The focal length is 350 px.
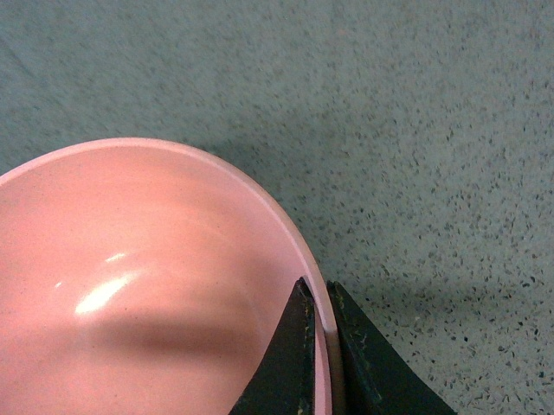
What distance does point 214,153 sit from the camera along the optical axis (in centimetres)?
21.2

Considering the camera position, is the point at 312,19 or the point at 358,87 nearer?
the point at 358,87

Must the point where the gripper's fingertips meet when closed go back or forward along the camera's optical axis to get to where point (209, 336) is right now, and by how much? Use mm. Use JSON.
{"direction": "forward", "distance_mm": 36}

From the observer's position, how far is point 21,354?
12.9cm

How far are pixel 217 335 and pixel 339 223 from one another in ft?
0.283

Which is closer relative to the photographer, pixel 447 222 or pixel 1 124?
pixel 447 222

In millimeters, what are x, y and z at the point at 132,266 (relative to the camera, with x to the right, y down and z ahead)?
(-61, 23, 144)

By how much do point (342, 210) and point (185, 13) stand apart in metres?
0.201

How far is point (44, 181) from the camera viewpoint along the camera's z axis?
113mm

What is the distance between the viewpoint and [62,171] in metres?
0.113

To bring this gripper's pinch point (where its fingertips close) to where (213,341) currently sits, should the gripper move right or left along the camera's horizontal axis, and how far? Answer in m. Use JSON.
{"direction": "left", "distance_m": 0.033}

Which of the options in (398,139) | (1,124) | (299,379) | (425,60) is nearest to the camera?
(299,379)

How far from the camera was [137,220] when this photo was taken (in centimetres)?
13.7

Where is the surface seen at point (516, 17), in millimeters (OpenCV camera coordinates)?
(158, -129, 226)

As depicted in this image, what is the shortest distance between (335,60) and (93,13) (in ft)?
0.669

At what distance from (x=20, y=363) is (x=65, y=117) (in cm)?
17.2

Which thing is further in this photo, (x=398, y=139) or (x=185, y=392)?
(x=398, y=139)

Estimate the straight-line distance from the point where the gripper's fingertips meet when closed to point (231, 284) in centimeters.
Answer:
4.6

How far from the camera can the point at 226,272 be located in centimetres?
13.7

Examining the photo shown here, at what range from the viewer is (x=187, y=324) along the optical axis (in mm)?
138

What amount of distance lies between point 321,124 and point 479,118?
92mm

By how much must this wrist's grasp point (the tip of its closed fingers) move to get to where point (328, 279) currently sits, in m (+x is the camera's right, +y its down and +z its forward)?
(0.018, 0.012, 0.074)

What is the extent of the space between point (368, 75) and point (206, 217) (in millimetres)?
154

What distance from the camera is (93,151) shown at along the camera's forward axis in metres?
0.108

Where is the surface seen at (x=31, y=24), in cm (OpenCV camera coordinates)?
(-20.3, -15.4, 28.2)

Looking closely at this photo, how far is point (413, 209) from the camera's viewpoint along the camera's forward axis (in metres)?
0.183

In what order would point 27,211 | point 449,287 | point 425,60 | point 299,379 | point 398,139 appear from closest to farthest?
1. point 299,379
2. point 27,211
3. point 449,287
4. point 398,139
5. point 425,60
